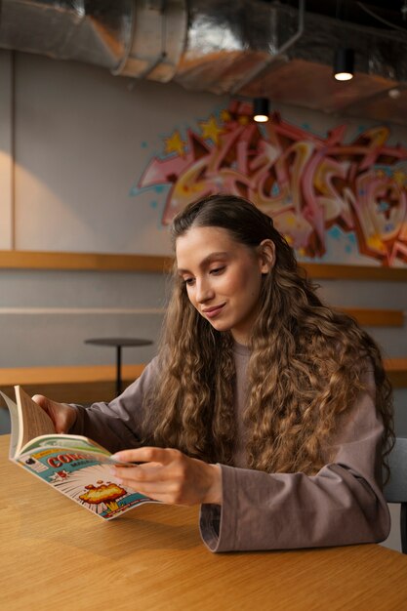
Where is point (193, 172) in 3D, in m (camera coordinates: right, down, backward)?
(-0.09, -1.19, -5.58)

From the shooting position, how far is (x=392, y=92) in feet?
16.8

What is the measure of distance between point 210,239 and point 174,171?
4266mm

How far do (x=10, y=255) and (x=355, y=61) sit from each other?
9.71ft

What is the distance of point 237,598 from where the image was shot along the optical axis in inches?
32.9

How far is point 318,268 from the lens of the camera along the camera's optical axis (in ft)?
19.3

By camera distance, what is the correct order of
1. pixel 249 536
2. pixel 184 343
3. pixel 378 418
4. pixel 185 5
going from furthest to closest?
pixel 185 5 > pixel 184 343 > pixel 378 418 > pixel 249 536

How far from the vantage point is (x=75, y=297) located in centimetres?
505

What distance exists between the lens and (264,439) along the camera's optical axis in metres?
1.31

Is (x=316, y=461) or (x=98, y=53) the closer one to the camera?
(x=316, y=461)

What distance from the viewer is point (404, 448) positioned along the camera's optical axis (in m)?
1.48

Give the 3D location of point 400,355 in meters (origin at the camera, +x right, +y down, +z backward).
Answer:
(1.96, 0.50, -6.24)

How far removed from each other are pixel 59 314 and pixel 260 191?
7.27ft

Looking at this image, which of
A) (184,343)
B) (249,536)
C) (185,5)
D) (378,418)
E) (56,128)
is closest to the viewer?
(249,536)

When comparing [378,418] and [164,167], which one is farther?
[164,167]

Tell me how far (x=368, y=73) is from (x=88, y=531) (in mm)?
4521

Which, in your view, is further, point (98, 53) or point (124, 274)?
point (124, 274)

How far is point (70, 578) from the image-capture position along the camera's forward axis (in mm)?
889

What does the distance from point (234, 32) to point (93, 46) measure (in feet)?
3.17

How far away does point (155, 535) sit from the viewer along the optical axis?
1.05 m

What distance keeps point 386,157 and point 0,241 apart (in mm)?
3994

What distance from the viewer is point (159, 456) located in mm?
913

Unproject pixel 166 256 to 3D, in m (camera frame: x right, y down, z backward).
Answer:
(-0.32, -0.42, -5.37)
